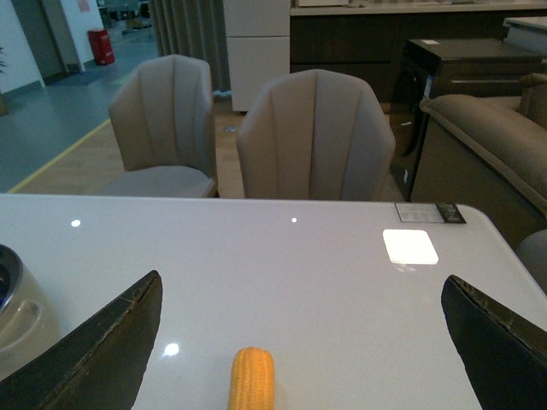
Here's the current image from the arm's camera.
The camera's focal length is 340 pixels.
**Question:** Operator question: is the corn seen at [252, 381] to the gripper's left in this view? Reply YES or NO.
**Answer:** YES

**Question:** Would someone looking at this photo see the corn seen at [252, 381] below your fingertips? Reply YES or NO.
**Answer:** YES.

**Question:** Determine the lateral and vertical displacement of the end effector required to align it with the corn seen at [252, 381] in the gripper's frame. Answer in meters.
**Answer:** Move the gripper 0.031m left and 0.262m down.

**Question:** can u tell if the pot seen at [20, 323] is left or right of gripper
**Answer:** I'm going with left.

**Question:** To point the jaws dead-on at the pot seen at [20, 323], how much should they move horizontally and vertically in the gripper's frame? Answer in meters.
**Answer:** It's 0.291m left and 0.228m down.

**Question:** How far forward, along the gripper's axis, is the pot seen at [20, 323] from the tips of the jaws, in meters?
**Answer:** About 0.184m along the axis.

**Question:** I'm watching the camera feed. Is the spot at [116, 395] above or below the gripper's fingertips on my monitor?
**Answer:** In the photo, the spot at [116, 395] is below the gripper's fingertips.

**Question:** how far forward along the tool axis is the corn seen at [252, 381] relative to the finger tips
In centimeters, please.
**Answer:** About 13.9cm along the axis.

